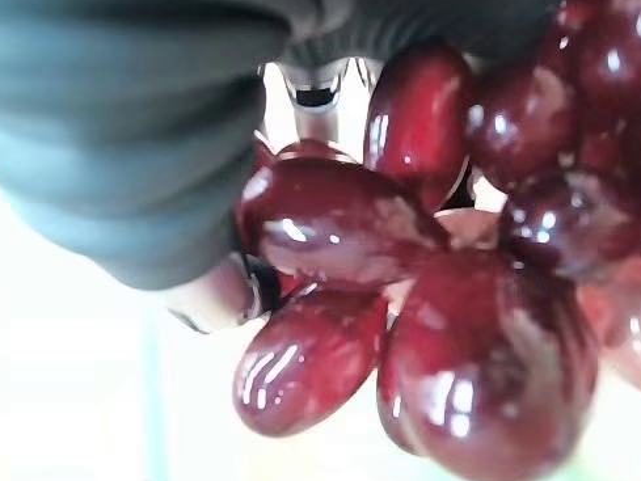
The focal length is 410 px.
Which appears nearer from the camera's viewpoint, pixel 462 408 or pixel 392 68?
pixel 462 408

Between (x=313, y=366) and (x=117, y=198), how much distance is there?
4.7 cm

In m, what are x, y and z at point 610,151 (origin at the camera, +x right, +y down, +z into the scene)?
(0.053, -0.016, 0.077)

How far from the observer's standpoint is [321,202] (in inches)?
3.09

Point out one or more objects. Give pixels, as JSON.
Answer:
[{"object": "red grapes", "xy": [450, 333]}]

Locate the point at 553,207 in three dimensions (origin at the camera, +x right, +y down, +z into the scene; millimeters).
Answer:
(38, -5, 69)

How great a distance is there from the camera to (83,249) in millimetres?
64

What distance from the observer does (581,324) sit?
72 mm

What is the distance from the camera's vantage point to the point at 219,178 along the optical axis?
0.066m

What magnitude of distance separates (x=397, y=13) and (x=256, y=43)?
31 millimetres

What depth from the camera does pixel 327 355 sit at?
8.1 cm

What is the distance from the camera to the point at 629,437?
13.8 centimetres

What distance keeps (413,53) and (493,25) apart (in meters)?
0.014

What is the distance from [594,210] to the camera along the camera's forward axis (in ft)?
0.218

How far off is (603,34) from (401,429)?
0.079m

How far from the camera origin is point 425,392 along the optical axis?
0.229 ft

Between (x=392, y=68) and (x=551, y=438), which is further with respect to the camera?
(x=392, y=68)
